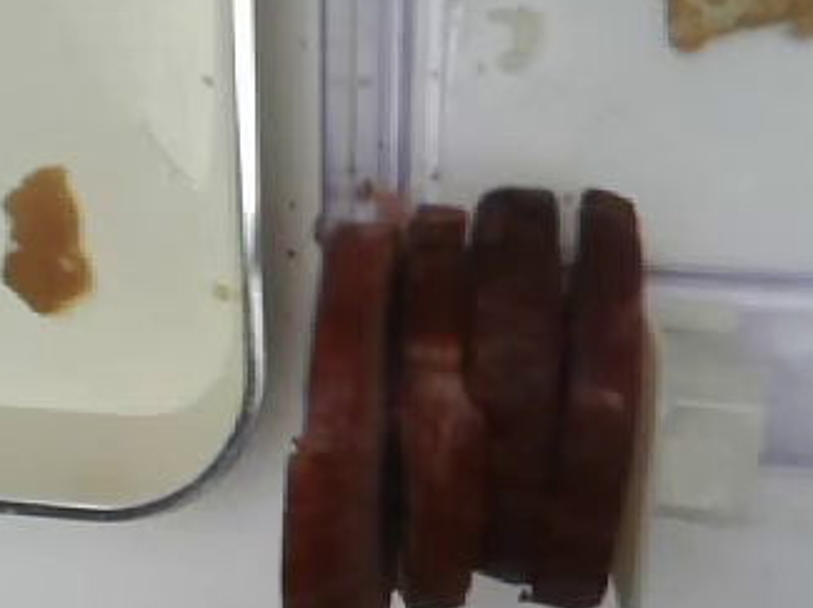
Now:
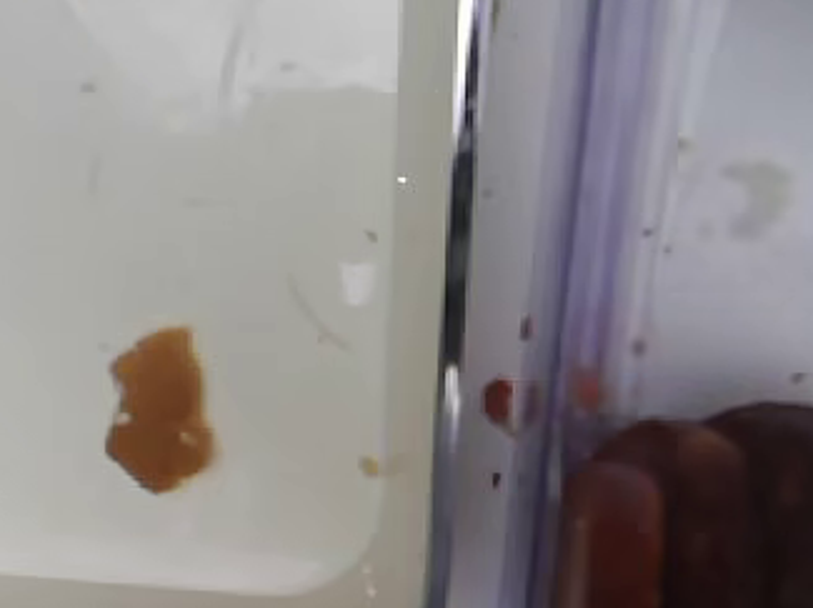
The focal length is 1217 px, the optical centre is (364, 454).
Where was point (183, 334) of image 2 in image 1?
[60, 172]
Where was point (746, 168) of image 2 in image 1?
[506, 12]
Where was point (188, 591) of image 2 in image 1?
[76, 410]
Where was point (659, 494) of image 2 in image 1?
[393, 236]
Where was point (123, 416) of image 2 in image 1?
[14, 245]
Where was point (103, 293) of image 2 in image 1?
out of view
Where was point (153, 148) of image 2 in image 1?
[29, 9]
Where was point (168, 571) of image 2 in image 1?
[59, 392]
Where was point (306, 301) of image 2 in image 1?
[158, 139]
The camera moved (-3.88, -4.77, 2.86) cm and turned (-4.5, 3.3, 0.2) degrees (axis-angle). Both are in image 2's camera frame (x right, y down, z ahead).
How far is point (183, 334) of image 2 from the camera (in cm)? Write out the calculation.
In image 1: (60, 172)
Lens distortion: small
Without the rotation = (60, 172) rotated by (4.5, -3.3, -0.2) degrees = (-24, 65)
Parallax in y = 65 − 334 = -269 px
Pixels from centre = 65 − 454 = -389 px
Depth = (focal length × move down − pixels from centre × move ahead) / parallax = (1217 × (-4.77) − (-389) × 2.86) / (-269) = (-5805.09 − (-1112.54)) / (-269) = -4692.55 / (-269) = 17.4 cm
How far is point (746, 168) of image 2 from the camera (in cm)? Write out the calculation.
In image 1: (506, 12)
Lens distortion: small
Without the rotation = (506, 12) rotated by (4.5, -3.3, -0.2) degrees = (437, -97)
Parallax in x = 437 − 746 = -309 px
Pixels from centre = 437 − 364 = 73 px
Depth = (focal length × move right − pixels from centre × move ahead) / parallax = (1217 × (-3.88) − 73 × 2.86) / (-309) = (-4721.96 − 208.78) / (-309) = -4930.74 / (-309) = 16.0 cm
